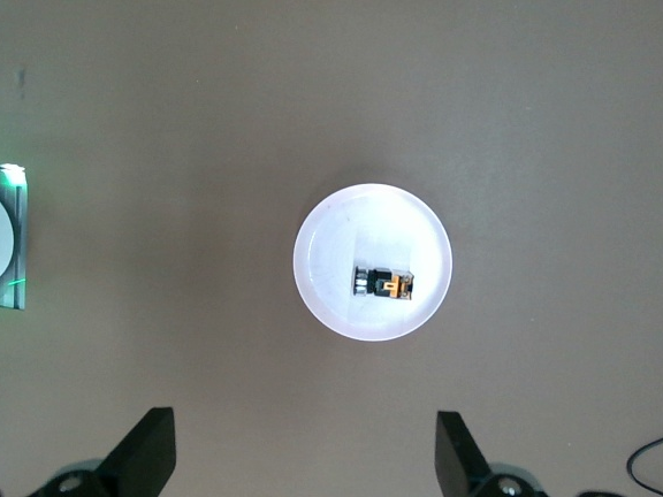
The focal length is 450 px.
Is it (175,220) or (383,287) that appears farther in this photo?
(175,220)

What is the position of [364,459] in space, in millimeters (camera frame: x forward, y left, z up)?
(559, -42, -270)

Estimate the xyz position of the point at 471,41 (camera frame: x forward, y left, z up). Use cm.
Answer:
(49.5, -15.5, 22.9)

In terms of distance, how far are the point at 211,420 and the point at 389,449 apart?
0.237 meters

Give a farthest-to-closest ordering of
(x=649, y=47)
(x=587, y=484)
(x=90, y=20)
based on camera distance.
(x=90, y=20)
(x=587, y=484)
(x=649, y=47)

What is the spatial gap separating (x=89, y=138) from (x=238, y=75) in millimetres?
215

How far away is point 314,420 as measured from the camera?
1.853ft

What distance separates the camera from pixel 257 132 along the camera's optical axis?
1.779 ft

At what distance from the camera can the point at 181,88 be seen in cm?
55.2

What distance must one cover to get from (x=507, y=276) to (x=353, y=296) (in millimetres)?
180

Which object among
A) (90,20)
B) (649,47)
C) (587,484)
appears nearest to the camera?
(649,47)

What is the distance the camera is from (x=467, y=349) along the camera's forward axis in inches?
20.73

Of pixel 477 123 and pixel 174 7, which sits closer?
pixel 477 123

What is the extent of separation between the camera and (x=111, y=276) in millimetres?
591

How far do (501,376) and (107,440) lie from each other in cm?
53.6

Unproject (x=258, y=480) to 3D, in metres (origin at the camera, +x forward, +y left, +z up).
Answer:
(0.585, 0.097, -0.310)

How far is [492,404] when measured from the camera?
52.8 centimetres

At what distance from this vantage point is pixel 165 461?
0.467 ft

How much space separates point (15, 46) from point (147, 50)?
0.601 feet

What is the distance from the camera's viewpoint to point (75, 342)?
609 mm

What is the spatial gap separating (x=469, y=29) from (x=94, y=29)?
453 millimetres

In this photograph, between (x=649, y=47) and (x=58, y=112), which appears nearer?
(x=649, y=47)

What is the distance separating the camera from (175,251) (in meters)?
0.573
